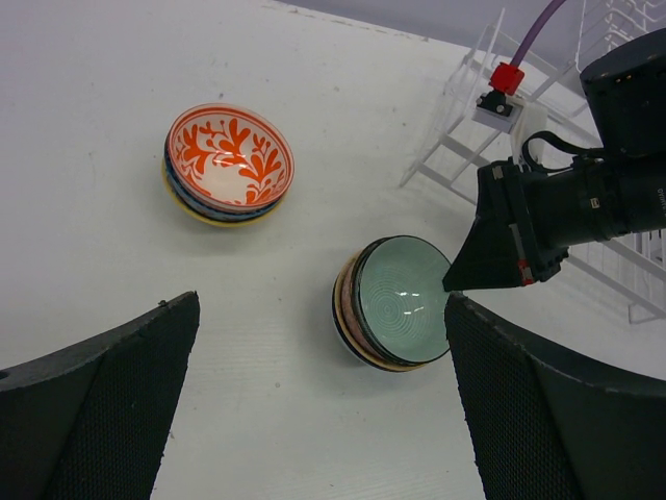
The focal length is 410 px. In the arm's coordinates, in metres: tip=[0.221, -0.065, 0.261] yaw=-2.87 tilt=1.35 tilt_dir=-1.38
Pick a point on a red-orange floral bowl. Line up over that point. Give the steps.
Red-orange floral bowl: at (232, 158)
Where the gripper would land: (235, 409)
Offset right in the picture ~ -0.037 m
Offset up in the picture ~ 0.237 m
Picture right, in the arm's axes = (cos(yaw), sin(yaw)) = (cos(-2.87), sin(-2.87)) = (-0.963, -0.268)
Picture up, in the arm's axes = (-sin(yaw), cos(yaw)) = (0.268, -0.963)
Move = offset right * picture right + offset up * picture up = -0.037 * (-0.963, -0.268) + 0.237 * (0.268, -0.963) = (0.099, -0.218) m
Target = tip + move = (0.221, -0.065) + (0.099, -0.218) = (0.320, -0.283) m
Distance to move = sqrt(0.099**2 + (-0.218)**2) = 0.239 m
Lined up to begin with (within 0.02 m)? 0.239 >= 0.02, so no
